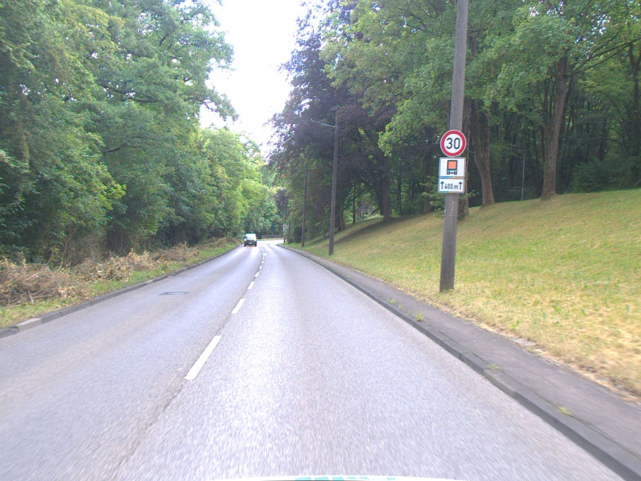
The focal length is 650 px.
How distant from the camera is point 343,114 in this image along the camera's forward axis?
5049 cm

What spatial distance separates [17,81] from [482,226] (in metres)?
20.5

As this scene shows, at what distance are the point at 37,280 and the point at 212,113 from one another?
2953 cm

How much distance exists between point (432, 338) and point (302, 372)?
10.2ft

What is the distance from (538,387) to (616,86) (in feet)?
118

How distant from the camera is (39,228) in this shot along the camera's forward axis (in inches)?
780

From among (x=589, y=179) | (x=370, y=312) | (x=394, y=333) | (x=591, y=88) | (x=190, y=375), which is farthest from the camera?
(x=589, y=179)

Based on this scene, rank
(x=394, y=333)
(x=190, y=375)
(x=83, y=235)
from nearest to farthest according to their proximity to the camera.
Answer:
(x=190, y=375)
(x=394, y=333)
(x=83, y=235)

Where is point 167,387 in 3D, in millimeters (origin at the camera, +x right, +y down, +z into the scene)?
(-1568, 1425, 6599)

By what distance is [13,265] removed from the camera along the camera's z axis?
14597mm

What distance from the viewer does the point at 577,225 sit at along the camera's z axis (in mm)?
20358

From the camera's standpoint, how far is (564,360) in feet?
26.3

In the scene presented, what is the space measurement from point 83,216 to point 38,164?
8.15 metres

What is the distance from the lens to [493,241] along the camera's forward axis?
2420cm

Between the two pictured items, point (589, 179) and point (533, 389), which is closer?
point (533, 389)

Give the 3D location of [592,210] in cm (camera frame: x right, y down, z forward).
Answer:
(941, -100, 2251)

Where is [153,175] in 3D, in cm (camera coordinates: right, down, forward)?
(-792, -294, 3045)

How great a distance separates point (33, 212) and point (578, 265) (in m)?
14.1

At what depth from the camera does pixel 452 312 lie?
12575 millimetres

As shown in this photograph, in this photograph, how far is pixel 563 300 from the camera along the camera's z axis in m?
11.2

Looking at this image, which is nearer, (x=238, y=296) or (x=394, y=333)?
(x=394, y=333)

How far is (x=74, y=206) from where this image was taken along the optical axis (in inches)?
811

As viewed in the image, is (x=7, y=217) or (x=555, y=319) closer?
(x=555, y=319)
